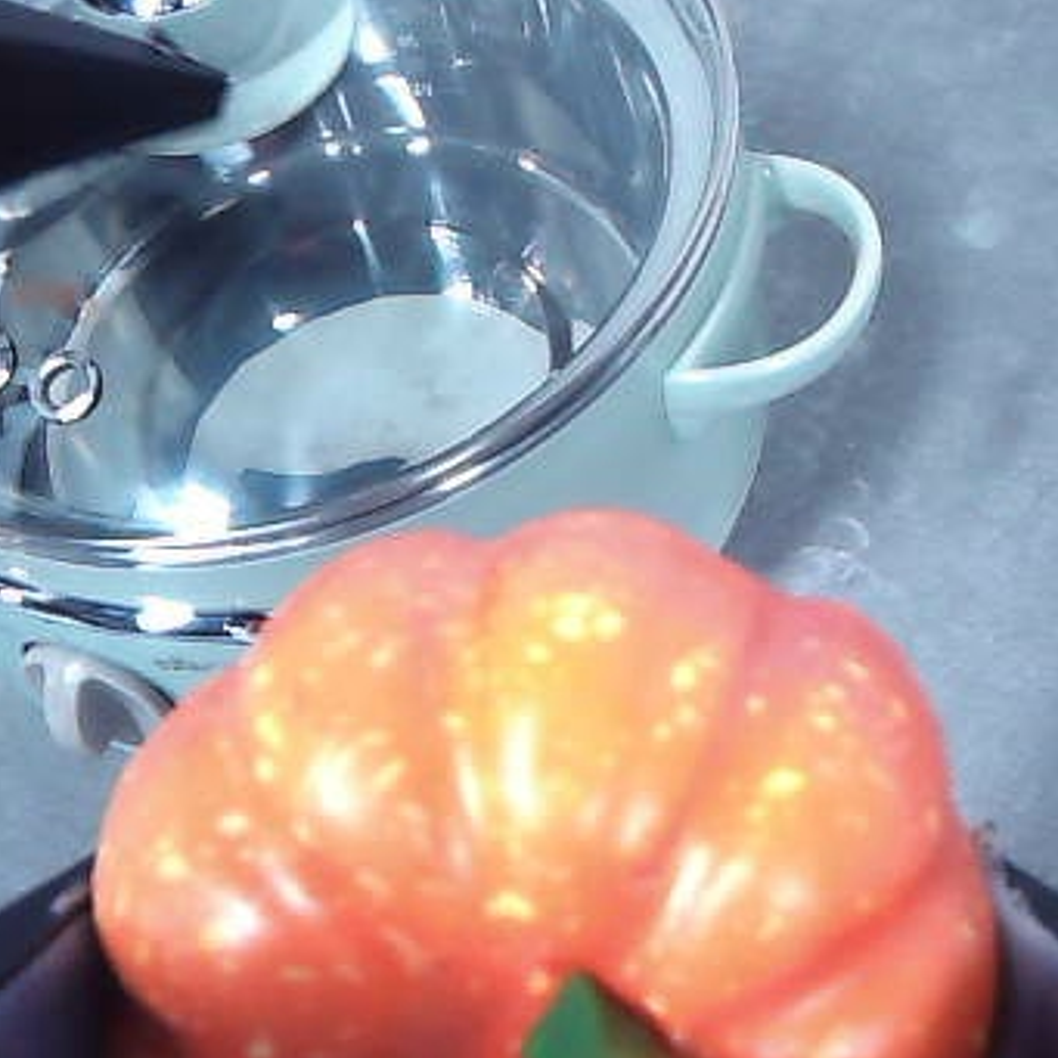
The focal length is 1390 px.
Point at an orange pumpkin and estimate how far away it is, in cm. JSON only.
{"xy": [510, 764], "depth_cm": 9.7}
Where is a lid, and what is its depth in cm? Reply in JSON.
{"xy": [249, 345], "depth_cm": 48.1}
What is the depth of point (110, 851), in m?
0.10
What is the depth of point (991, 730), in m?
0.39
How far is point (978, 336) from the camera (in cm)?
45.9
